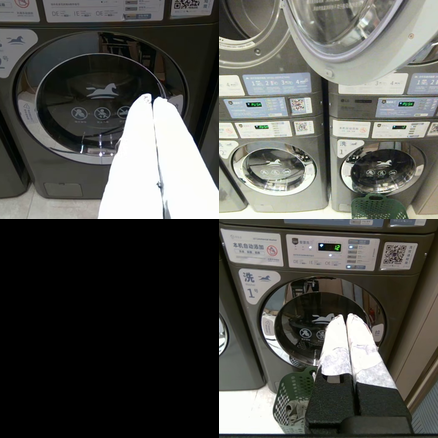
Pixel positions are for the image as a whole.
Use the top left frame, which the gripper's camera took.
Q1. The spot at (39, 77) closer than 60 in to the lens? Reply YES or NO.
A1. YES

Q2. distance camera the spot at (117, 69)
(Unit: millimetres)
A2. 783

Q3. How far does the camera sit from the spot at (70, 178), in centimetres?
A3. 113.9

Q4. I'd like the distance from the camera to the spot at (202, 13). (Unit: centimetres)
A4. 66.1

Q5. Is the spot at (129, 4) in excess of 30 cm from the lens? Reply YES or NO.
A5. YES

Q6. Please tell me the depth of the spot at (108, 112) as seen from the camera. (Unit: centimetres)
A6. 89.2

